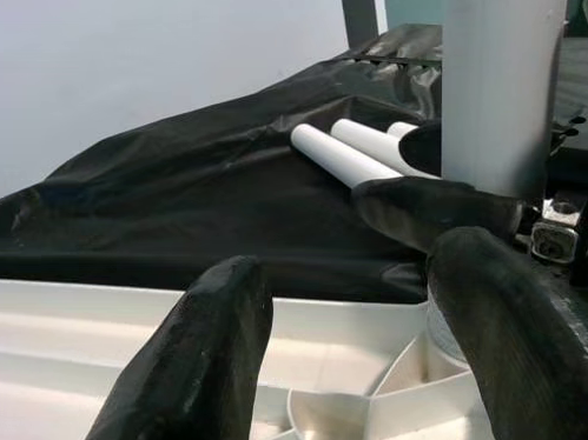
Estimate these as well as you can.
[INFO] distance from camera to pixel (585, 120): 0.144m.
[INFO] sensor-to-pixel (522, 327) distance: 0.066m.
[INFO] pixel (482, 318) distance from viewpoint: 0.078m.
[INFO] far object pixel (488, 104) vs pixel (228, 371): Pixel (488, 104).
